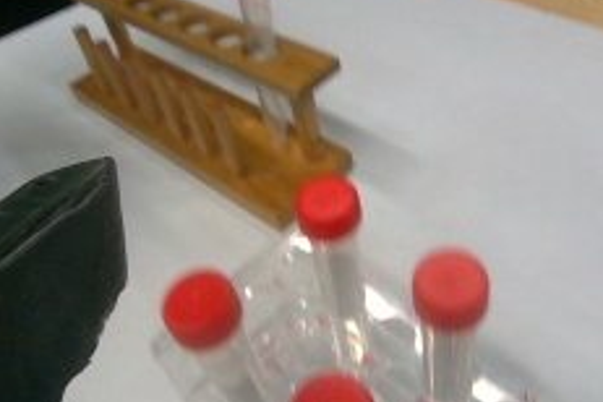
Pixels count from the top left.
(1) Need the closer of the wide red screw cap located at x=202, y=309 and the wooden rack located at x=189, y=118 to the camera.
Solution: the wide red screw cap
